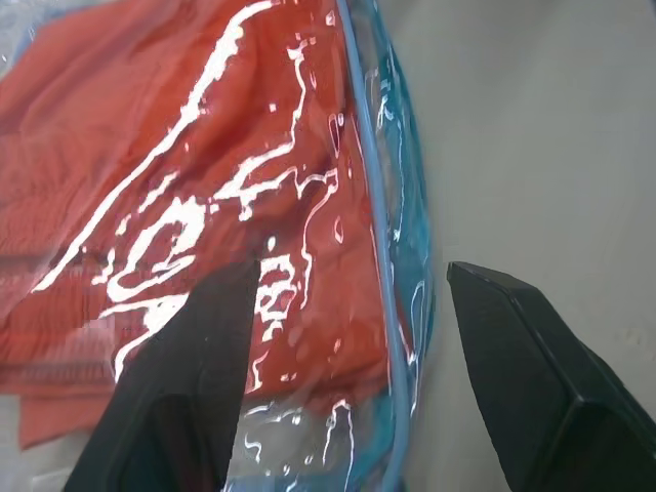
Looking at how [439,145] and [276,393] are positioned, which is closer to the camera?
[276,393]

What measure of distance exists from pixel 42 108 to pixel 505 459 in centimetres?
21.5

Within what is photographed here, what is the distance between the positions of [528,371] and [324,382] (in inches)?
2.54

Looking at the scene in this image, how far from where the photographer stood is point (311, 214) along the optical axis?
0.139 metres

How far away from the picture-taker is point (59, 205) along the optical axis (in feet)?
0.508

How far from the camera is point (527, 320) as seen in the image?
69 millimetres

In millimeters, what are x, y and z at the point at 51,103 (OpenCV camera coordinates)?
(-123, -64, 177)

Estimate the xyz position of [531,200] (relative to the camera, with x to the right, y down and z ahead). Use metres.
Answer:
(0.079, -0.018, 0.157)

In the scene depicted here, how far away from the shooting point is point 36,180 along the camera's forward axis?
0.162 m

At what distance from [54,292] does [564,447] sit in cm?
15.7

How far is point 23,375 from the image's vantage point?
0.137m

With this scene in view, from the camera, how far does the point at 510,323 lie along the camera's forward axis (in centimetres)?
7.2

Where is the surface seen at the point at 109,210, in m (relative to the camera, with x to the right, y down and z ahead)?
(-0.081, -0.014, 0.149)

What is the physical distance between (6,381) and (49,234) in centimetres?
5.3

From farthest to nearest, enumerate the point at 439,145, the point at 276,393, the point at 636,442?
the point at 439,145 → the point at 276,393 → the point at 636,442

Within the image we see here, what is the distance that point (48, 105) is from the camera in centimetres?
17.7

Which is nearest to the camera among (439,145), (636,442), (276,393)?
(636,442)

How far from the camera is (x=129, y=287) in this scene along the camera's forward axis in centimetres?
13.8

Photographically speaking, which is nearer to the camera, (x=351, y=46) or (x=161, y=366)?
(x=161, y=366)

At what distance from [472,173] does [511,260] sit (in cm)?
3.9

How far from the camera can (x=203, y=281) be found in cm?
8.4
